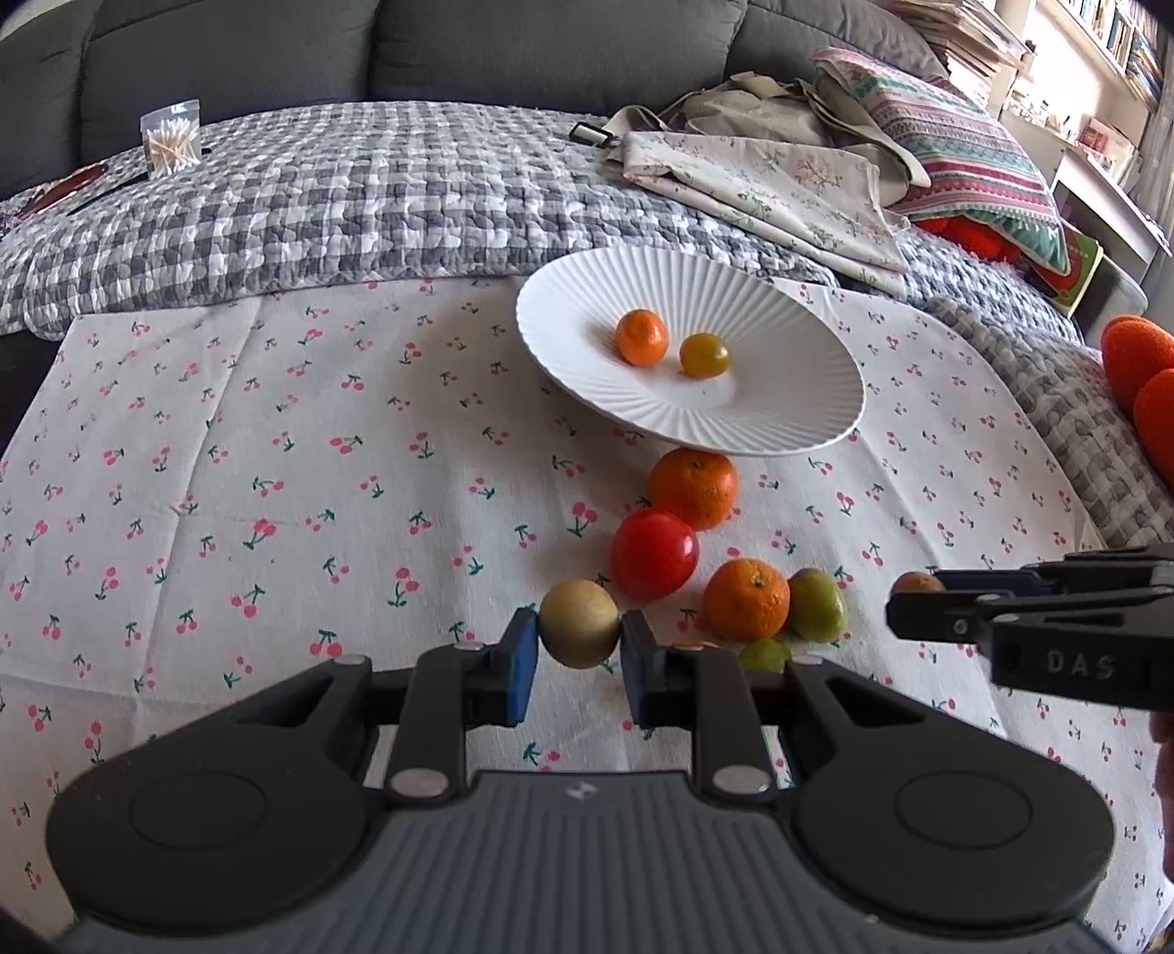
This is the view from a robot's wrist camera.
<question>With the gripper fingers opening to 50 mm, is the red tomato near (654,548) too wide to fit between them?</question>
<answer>no</answer>
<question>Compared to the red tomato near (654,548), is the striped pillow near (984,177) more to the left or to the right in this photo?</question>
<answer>right</answer>
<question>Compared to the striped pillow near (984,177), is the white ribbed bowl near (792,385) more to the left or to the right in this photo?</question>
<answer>left</answer>
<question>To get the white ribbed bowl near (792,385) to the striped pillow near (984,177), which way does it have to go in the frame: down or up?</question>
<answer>up</answer>
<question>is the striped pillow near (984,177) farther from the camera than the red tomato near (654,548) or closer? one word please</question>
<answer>farther</answer>
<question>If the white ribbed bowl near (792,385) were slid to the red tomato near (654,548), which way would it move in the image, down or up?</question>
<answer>down</answer>
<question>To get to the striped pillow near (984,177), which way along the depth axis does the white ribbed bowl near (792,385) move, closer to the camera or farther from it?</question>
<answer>farther</answer>
